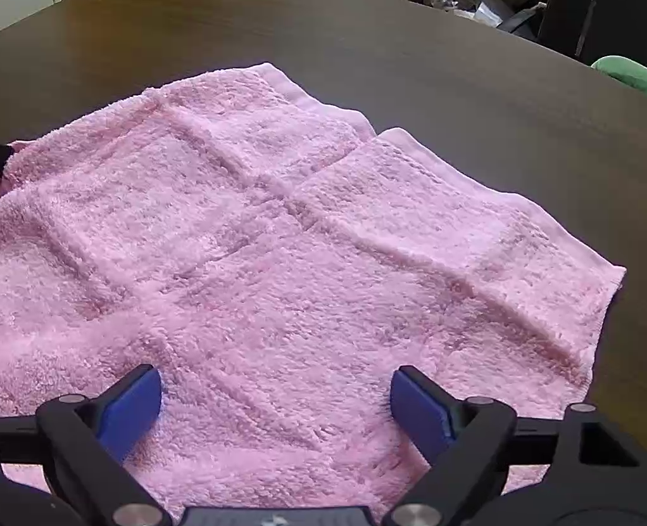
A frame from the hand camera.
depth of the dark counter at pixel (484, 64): 15 inches
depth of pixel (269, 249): 8 inches
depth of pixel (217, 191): 8 inches
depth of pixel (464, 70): 14 inches
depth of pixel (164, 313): 7 inches
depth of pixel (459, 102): 13 inches
